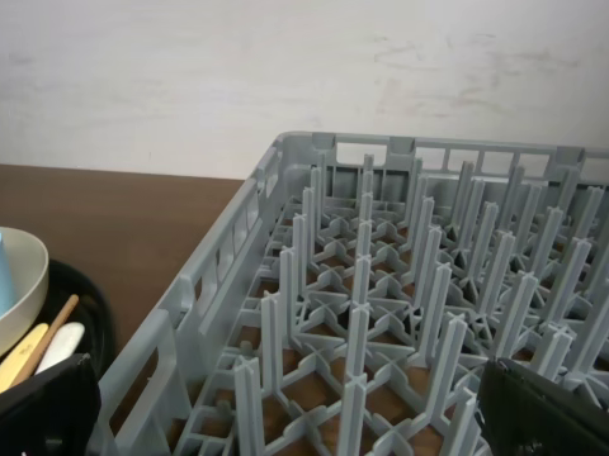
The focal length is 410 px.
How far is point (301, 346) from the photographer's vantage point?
31.6cm

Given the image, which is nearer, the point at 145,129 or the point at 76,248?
the point at 76,248

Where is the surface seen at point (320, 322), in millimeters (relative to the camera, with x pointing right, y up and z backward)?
(13, -78, -343)

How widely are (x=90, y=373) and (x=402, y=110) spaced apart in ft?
1.843

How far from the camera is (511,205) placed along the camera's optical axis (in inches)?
17.28

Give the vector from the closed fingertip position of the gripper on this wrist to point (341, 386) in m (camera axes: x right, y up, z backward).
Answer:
(0.029, -0.075, -0.190)

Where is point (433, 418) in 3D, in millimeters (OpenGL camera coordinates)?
(82, -122, -265)

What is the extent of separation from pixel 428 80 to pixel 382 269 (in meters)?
0.295

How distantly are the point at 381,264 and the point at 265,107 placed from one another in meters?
0.306

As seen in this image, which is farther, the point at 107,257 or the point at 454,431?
the point at 107,257

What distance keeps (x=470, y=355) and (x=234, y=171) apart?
454 millimetres

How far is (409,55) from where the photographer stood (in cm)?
54.7

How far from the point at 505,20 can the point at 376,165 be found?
0.781 feet

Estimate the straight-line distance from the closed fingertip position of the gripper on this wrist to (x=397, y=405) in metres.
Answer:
0.218

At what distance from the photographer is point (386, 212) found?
1.642ft

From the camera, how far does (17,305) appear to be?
0.978 ft

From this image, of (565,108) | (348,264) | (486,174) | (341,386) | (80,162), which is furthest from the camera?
(80,162)

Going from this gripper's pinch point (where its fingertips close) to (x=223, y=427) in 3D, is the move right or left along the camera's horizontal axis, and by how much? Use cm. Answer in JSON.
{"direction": "left", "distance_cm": 4.8}

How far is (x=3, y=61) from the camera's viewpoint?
0.597 meters

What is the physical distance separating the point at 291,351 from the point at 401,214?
249mm

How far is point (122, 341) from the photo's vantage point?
340 mm

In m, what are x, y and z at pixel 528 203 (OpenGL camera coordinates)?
(0.222, 0.025, -0.415)

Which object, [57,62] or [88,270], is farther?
[57,62]

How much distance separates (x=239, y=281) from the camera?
1.067 feet

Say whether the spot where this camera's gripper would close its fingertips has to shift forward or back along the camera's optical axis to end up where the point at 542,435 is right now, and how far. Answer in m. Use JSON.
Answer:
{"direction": "back", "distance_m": 0.019}

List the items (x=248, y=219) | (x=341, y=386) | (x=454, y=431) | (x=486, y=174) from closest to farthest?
(x=454, y=431) → (x=341, y=386) → (x=248, y=219) → (x=486, y=174)

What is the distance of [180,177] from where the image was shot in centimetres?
64.2
